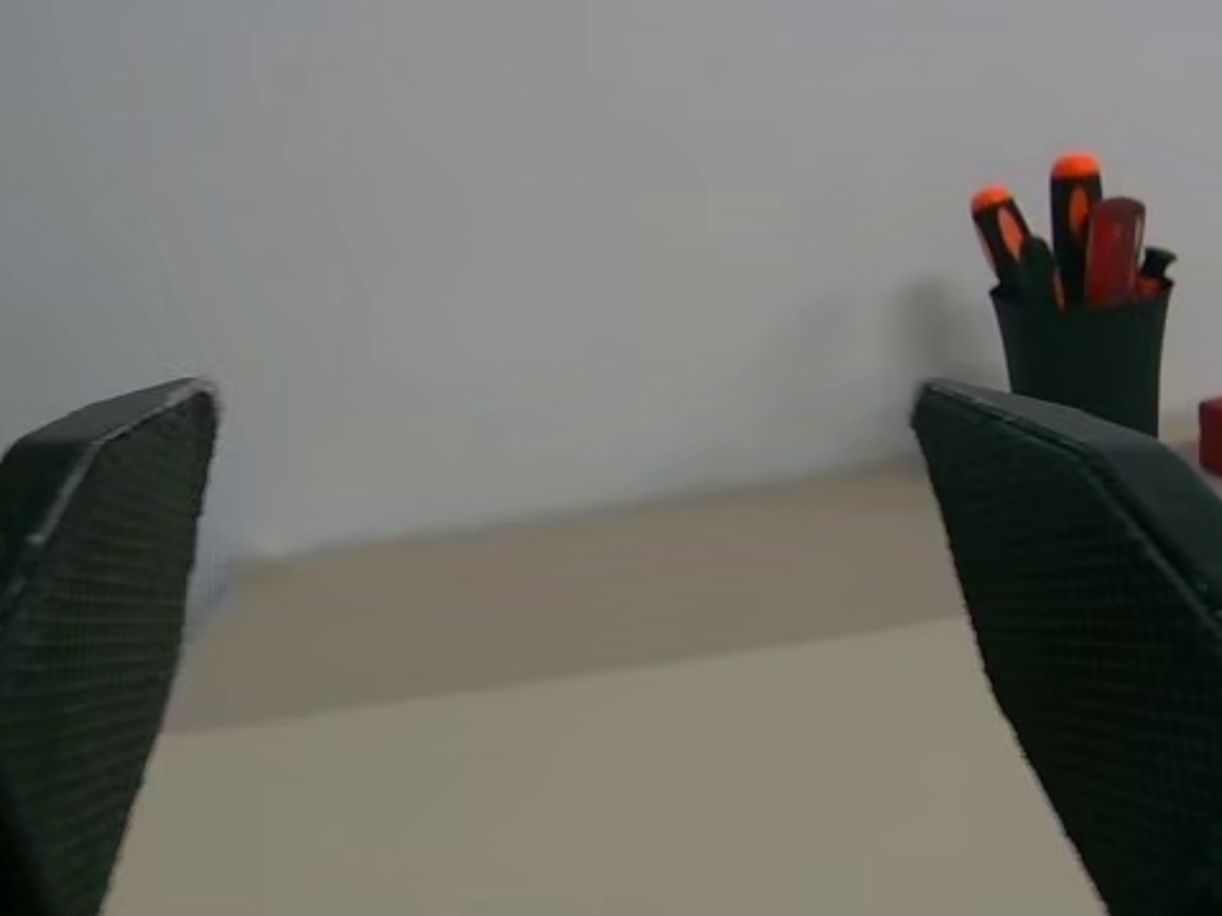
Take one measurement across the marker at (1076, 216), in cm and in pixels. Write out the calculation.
Physical size: about 7.8 cm
Edge pixels: (1076, 154), (1076, 304)
Apparent size = 304 - 154 = 150 px
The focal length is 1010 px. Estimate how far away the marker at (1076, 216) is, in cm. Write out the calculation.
Depth = focal length * physical size / apparent size = 1010 * 7.8 / 150 = 52.5 cm
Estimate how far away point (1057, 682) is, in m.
0.077
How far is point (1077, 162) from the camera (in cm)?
50.6
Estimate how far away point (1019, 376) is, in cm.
52.1
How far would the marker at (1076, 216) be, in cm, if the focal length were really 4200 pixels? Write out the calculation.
Depth = focal length * physical size / apparent size = 4200 * 7.8 / 150 = 218.4 cm
